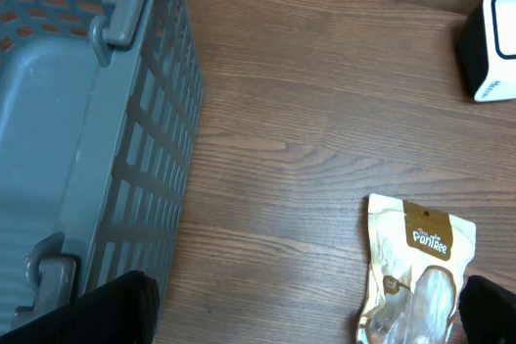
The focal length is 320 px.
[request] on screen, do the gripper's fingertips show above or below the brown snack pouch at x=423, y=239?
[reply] below
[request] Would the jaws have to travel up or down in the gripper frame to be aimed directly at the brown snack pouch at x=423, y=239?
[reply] down
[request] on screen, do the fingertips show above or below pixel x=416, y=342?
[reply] above
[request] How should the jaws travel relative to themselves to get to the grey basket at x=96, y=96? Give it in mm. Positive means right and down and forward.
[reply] -104, -39, 87
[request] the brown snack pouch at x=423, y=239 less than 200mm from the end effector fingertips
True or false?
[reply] false
